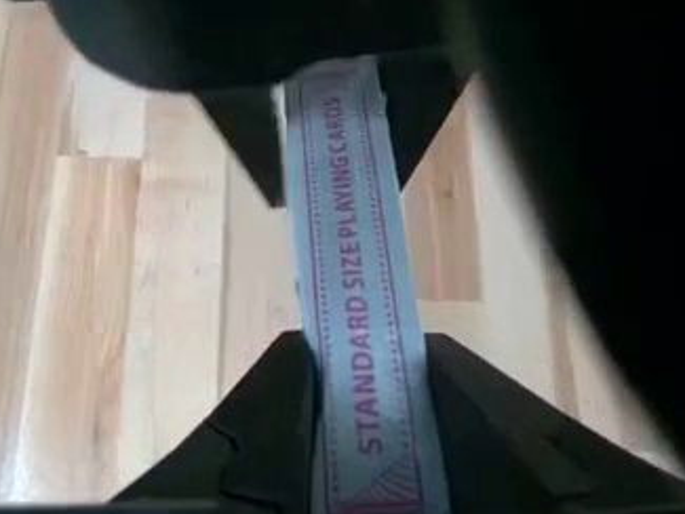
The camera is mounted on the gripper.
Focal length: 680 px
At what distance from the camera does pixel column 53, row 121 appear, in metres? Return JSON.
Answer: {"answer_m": 0.351}
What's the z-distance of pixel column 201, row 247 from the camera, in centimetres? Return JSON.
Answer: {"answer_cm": 34.2}
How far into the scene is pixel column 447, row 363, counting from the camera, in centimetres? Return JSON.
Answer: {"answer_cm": 9.2}
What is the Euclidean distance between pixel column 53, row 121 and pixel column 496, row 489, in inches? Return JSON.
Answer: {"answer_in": 13.4}
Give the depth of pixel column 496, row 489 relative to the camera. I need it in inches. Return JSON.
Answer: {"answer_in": 2.8}
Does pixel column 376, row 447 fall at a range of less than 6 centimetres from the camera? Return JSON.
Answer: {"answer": false}
